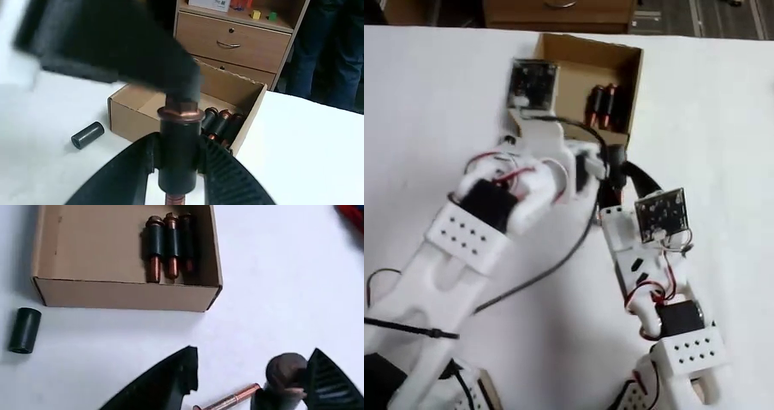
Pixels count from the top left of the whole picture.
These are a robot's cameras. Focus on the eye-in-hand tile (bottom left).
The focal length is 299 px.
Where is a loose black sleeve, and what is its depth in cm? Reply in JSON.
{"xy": [24, 330], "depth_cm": 24.0}
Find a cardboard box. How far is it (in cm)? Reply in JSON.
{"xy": [126, 293], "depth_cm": 26.0}
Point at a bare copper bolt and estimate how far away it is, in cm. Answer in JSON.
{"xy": [223, 405], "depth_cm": 26.8}
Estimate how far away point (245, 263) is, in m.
0.35
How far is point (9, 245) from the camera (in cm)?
28.2
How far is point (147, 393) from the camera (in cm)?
10.0
